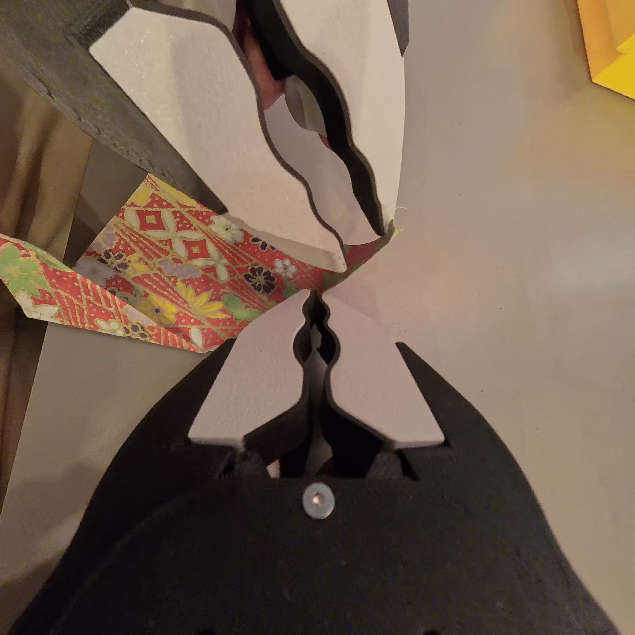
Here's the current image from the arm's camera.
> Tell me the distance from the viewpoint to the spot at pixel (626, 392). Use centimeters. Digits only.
19.3
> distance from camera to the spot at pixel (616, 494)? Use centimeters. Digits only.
17.4
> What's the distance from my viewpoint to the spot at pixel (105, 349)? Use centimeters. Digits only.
11.8
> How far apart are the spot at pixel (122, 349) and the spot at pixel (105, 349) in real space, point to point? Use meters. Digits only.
0.006
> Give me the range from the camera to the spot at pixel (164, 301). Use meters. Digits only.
0.123
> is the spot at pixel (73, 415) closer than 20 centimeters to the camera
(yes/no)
Yes
